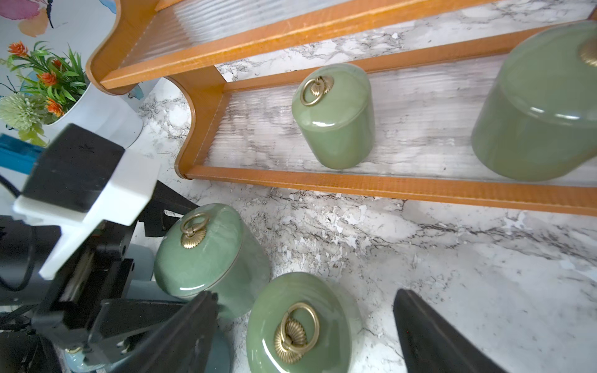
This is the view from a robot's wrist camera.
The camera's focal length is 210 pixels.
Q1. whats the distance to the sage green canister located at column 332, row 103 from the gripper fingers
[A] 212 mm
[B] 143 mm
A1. B

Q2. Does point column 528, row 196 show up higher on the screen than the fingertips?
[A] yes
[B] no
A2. A

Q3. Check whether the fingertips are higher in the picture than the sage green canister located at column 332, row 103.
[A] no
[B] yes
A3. A

